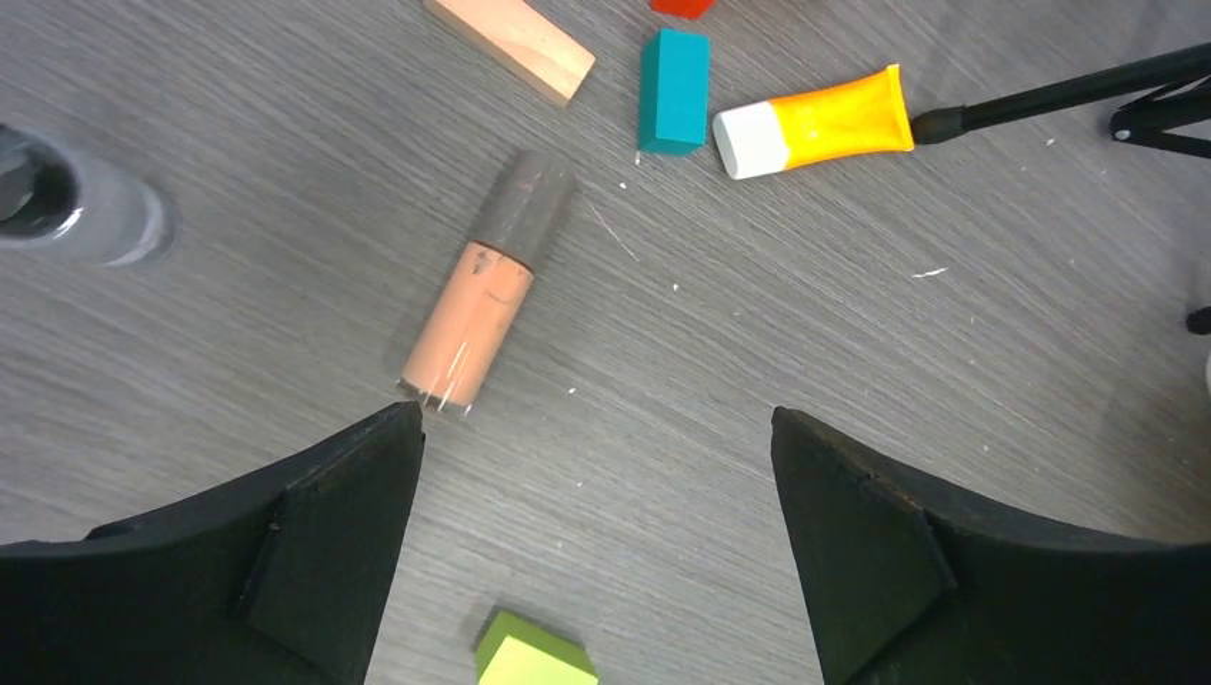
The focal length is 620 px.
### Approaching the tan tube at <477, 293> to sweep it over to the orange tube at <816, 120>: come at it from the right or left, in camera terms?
Left.

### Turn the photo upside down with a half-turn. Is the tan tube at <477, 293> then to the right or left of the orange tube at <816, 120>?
Right.

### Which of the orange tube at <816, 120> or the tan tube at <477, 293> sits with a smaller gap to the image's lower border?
The tan tube.

